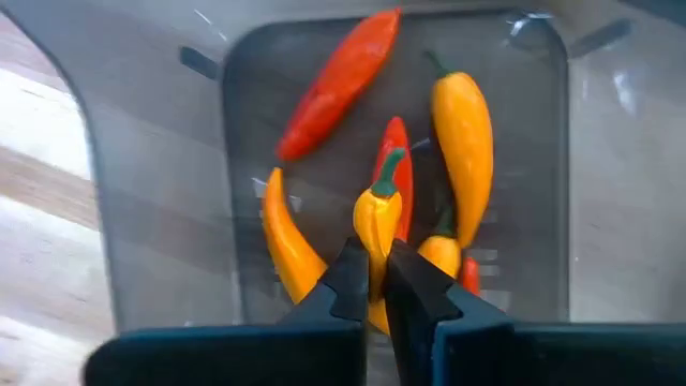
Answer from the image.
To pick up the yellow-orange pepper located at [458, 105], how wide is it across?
15 mm
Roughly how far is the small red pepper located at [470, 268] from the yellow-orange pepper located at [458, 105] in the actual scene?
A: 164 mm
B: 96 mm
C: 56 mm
C
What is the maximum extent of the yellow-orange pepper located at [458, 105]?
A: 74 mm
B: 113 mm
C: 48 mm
C
